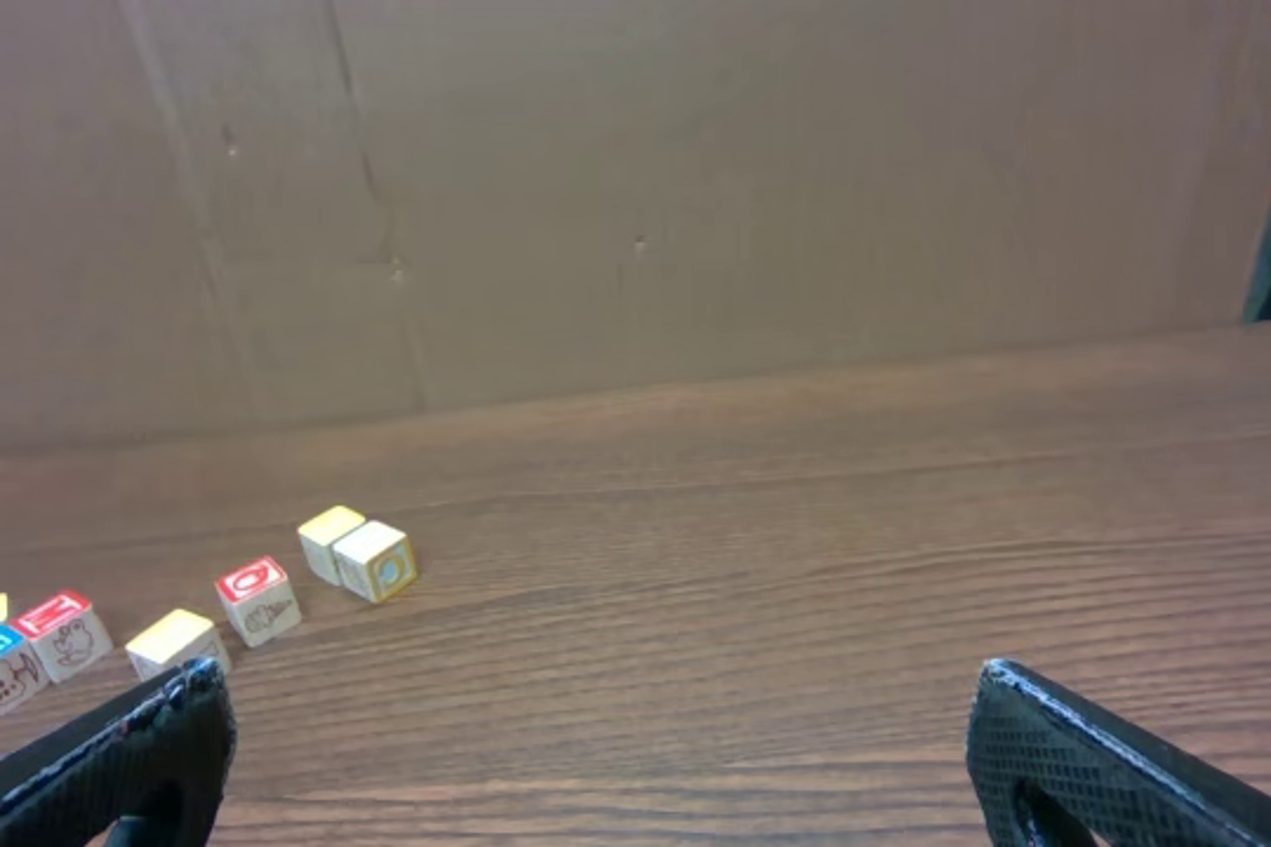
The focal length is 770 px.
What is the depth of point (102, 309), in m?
0.62
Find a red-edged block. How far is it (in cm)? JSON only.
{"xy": [255, 589], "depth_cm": 39.2}
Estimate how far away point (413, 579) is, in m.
0.43
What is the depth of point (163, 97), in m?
0.55
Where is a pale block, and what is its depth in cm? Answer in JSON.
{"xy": [62, 624], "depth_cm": 38.8}
